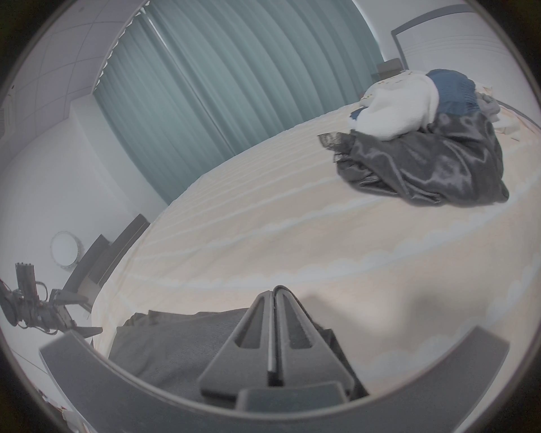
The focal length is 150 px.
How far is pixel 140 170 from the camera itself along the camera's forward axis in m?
1.815

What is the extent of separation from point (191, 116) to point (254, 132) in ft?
2.423

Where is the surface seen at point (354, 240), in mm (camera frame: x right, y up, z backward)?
(79, -22, -124)

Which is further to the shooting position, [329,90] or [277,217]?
[329,90]

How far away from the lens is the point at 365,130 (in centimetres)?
16.1

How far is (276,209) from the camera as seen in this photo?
0.746 feet

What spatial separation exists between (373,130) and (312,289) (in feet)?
0.684

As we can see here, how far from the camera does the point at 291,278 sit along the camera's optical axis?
5.06 inches

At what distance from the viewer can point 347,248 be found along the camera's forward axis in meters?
0.122

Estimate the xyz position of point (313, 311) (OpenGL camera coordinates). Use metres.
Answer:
(0.033, -0.072, -0.098)

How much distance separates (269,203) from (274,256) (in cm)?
11.8

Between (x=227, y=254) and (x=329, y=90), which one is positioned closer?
(x=227, y=254)

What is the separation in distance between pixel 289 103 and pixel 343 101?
484 mm

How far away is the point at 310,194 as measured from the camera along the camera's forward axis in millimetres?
213

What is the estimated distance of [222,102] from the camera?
1153mm

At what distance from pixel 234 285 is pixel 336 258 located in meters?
0.111

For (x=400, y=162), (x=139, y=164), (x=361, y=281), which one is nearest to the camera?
(x=361, y=281)

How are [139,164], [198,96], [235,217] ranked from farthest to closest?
[139,164]
[198,96]
[235,217]

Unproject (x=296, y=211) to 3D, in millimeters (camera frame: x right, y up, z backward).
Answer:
(36, 8, -201)

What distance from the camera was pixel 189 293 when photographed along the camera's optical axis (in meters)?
0.175

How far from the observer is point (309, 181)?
24.4 cm

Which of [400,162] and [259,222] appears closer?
[400,162]

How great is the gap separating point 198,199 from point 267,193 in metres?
0.427
